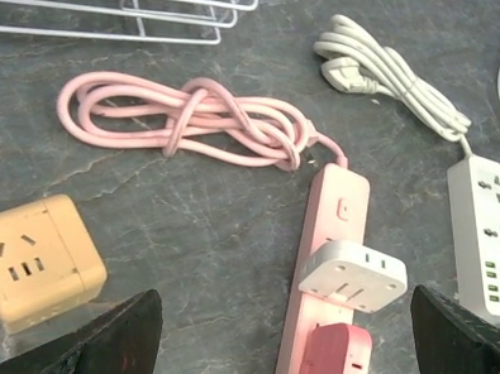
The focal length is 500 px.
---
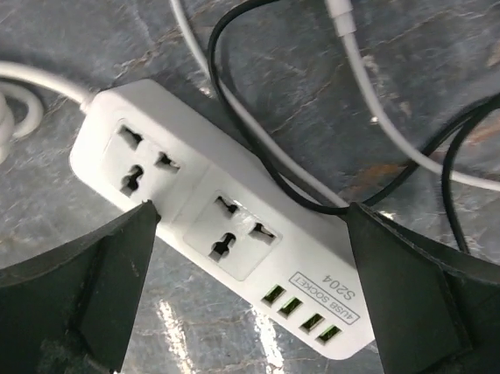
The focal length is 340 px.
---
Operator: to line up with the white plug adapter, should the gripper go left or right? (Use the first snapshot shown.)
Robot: Right
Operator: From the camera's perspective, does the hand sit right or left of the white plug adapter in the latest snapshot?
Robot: Right
